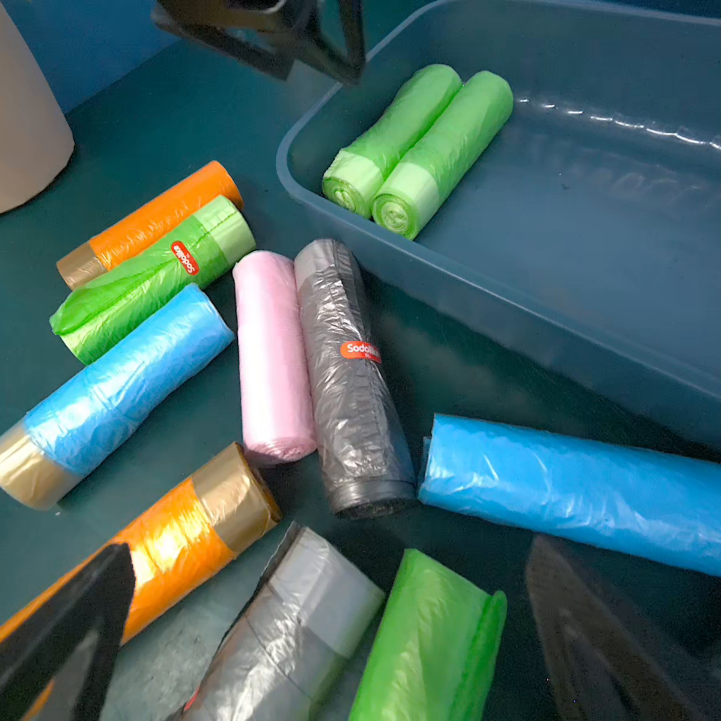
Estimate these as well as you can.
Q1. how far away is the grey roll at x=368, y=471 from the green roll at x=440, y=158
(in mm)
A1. That's roughly 214 mm.

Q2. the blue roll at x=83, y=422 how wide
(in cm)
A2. I'd put it at 4.7 cm.

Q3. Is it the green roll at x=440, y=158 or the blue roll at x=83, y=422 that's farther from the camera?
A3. The green roll is the more distant one.

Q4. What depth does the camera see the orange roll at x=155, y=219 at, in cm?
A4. Looks like 32.3 cm.

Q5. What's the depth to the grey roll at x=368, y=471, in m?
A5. Estimated at 0.188 m.

